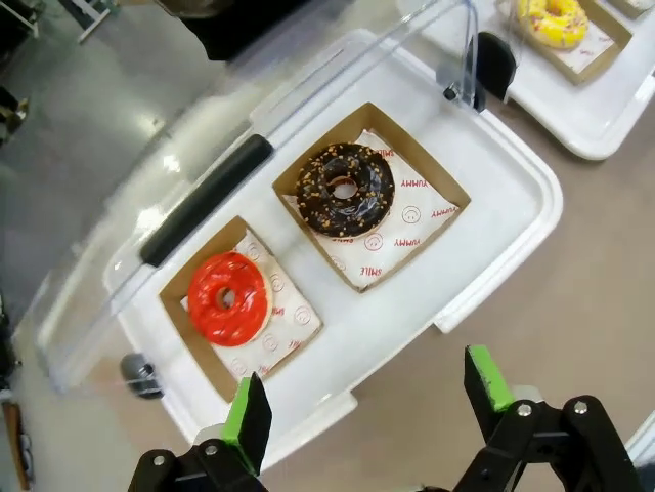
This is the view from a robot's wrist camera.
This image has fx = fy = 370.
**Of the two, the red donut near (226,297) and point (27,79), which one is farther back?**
point (27,79)

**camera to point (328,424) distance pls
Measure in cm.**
33.5

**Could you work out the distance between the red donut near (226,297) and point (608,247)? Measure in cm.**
38.8

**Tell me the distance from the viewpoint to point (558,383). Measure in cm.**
29.2

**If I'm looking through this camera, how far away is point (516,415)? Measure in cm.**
8.3

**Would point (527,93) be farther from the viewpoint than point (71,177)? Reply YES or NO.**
NO.

